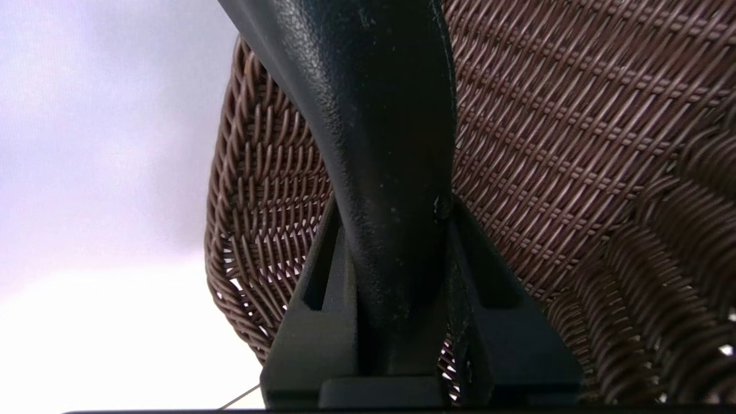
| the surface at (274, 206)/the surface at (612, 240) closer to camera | the surface at (612, 240) |
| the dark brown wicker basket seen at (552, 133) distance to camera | 6.9 inches |
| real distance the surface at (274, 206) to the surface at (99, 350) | 6.3 inches |
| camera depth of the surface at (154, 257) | 8.8 inches |
